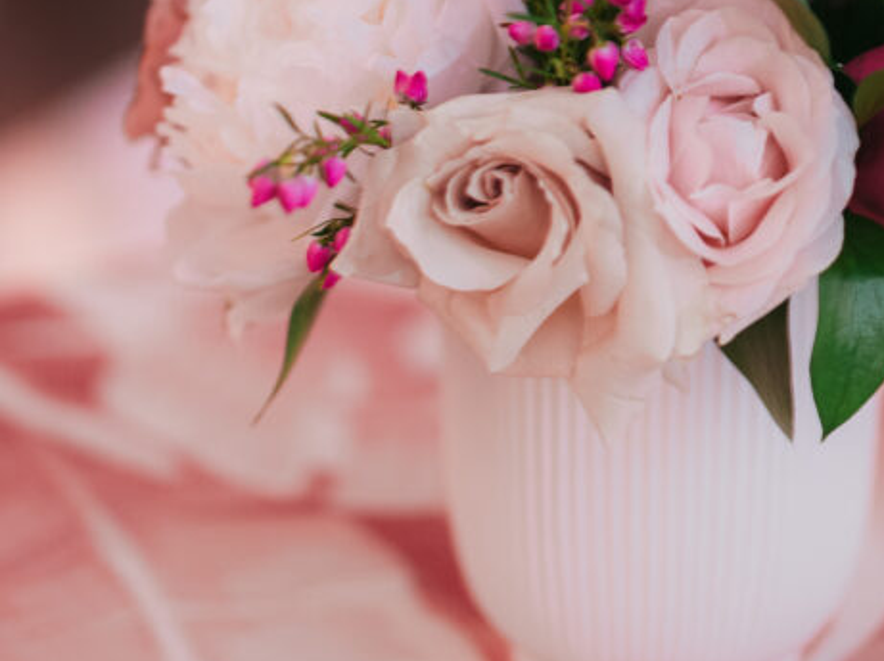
(1) How far from the camera would you say the flower arrangement at (662, 33) is?
Options: 6.2 inches | 12.9 inches | 26.7 inches | 3.0 inches
Solution: 26.7 inches
(2) From the camera, how far is the white ceramic vase at (654, 541)?
Options: 135.2 inches | 81.3 inches | 48.8 inches | 29.4 inches
Solution: 29.4 inches
